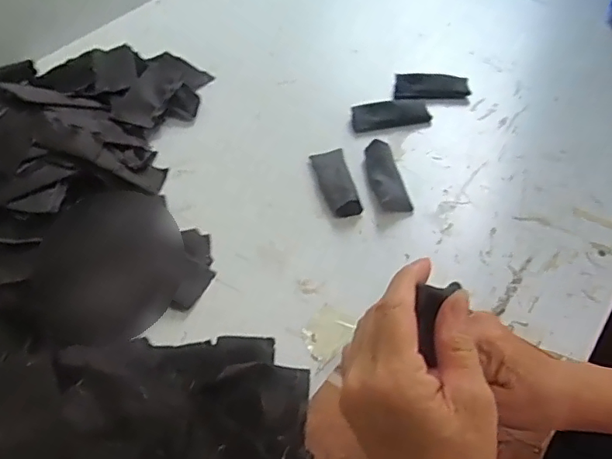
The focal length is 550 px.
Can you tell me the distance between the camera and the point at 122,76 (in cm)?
78.3

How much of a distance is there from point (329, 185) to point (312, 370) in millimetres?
235

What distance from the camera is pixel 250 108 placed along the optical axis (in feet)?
2.54

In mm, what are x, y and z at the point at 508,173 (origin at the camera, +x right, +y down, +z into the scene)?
(246, -68, 649)

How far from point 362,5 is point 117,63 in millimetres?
396

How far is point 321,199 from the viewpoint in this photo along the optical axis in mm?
640

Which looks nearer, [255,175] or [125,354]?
[125,354]

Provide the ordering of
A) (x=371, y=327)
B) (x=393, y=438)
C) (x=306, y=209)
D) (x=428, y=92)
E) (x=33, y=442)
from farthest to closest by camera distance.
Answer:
1. (x=428, y=92)
2. (x=306, y=209)
3. (x=33, y=442)
4. (x=371, y=327)
5. (x=393, y=438)

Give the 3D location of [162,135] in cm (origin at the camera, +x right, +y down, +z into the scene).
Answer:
(-18.8, -12.4, 73.3)

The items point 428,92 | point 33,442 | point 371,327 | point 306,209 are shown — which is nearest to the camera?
point 371,327

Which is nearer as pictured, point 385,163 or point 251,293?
point 251,293

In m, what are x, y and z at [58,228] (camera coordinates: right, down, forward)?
(-0.260, -0.001, 0.595)

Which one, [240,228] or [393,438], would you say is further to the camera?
[240,228]

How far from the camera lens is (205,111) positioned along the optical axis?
763 mm

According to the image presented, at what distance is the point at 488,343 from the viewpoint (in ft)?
1.05

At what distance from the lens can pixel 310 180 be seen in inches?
25.95

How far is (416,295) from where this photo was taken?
0.26 meters

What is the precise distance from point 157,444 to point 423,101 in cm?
54.0

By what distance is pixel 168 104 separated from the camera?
756 mm

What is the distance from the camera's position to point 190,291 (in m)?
0.57

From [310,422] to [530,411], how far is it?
0.659 ft

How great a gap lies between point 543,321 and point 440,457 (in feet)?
1.11

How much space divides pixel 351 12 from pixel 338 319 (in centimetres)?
57.4
